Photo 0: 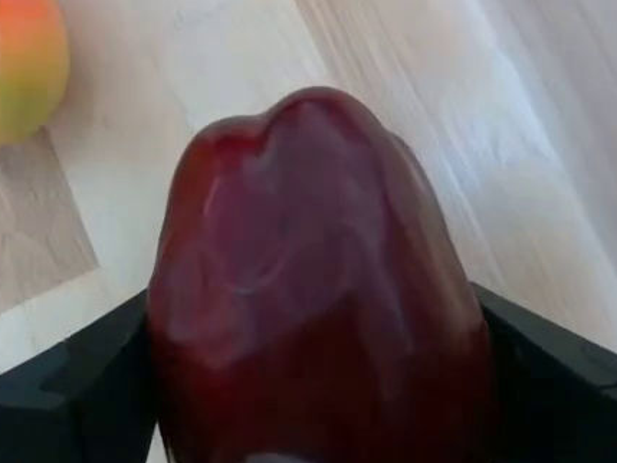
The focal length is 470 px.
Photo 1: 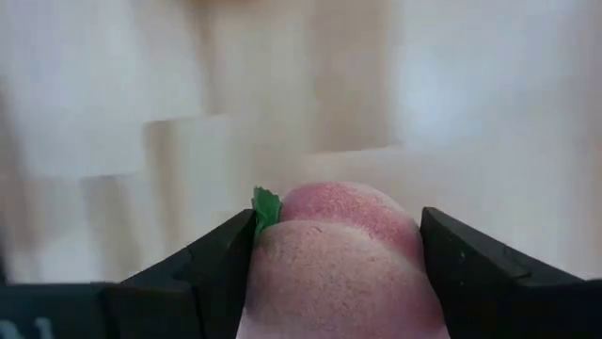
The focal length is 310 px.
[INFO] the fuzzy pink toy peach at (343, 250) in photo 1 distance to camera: 8.5 cm.
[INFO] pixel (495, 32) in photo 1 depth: 15.4 cm.
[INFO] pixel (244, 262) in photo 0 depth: 7.5 cm.
